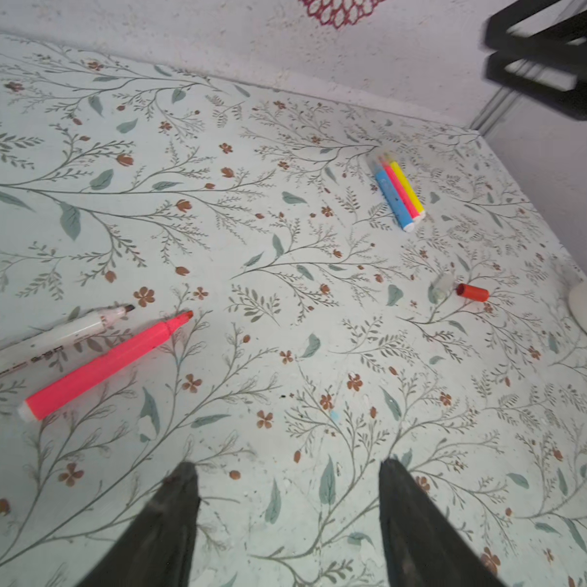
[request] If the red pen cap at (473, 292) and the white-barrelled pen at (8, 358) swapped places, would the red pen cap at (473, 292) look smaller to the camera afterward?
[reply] no
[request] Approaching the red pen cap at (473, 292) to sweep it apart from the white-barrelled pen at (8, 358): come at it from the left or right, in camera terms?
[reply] left
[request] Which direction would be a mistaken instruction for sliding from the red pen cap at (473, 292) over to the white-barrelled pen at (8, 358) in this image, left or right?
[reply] right
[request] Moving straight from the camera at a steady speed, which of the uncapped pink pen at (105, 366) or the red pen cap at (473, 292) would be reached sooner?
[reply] the uncapped pink pen
